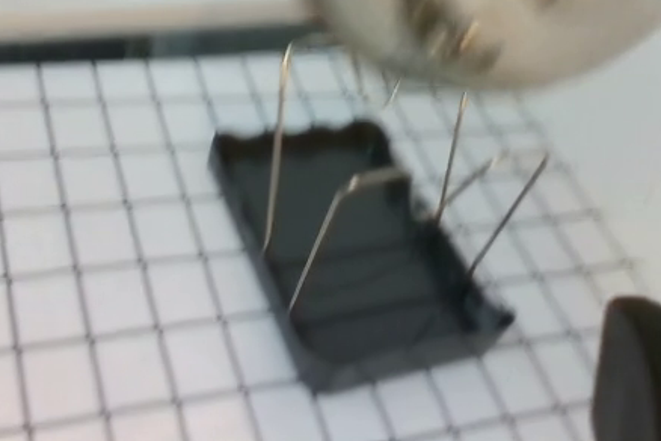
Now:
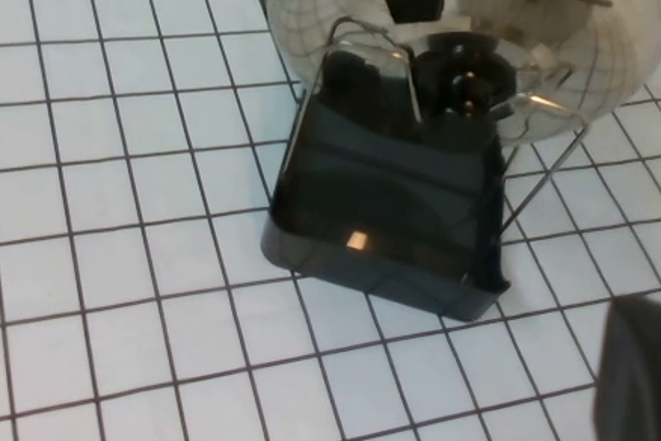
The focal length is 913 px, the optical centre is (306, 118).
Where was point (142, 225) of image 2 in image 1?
[90, 340]
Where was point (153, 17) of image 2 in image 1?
[108, 129]
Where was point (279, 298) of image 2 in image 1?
[231, 410]
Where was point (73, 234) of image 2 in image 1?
[20, 349]
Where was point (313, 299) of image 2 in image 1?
[263, 415]
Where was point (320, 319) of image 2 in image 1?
[271, 436]
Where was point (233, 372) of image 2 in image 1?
out of view
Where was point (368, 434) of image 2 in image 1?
out of view
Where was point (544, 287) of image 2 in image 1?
[493, 400]
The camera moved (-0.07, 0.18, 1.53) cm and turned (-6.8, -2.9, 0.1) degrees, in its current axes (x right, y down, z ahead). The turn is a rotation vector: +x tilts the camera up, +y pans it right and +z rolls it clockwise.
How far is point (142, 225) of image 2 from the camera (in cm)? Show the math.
Same point in image 1: (90, 340)
Lens distortion: small
Without the rotation = (90, 340) rotated by (6.8, 2.9, -0.1) degrees = (143, 227)
Parallax in y = 227 - 225 = 2 px, too small to triangulate
Estimated depth ~ 53.8 cm
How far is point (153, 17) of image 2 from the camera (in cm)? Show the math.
Same point in image 1: (108, 129)
Lens distortion: small
Without the rotation = (108, 129) rotated by (6.8, 2.9, -0.1) degrees = (155, 21)
Parallax in y = 21 - 17 = 4 px, too small to triangulate
Estimated depth ~ 64.3 cm
